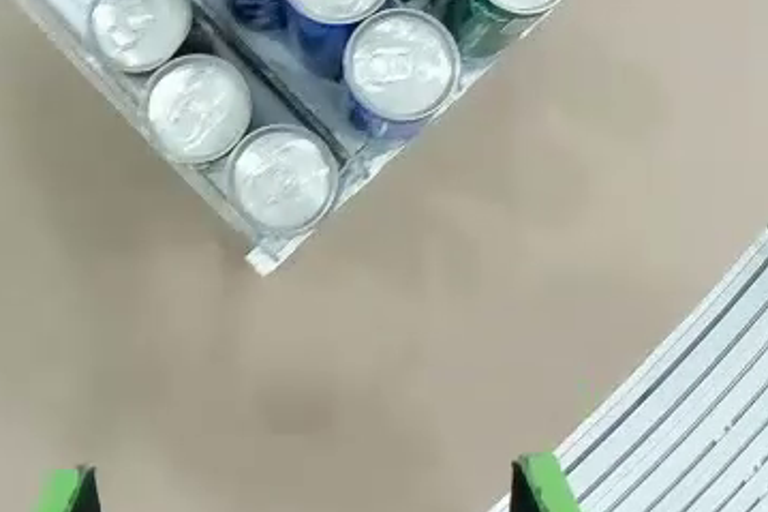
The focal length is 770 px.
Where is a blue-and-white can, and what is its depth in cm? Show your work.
Position in the image: (401, 67)
Endpoints: (345, 73), (458, 73)
Span in the image = 458 − 345 = 113 px
Real span ≈ 5.2 cm
Depth = focal length × real span ÷ span in the image = 770 × 5.2 ÷ 113 = 35.4 cm
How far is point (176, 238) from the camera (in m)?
0.49
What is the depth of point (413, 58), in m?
0.34
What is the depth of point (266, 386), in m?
0.49
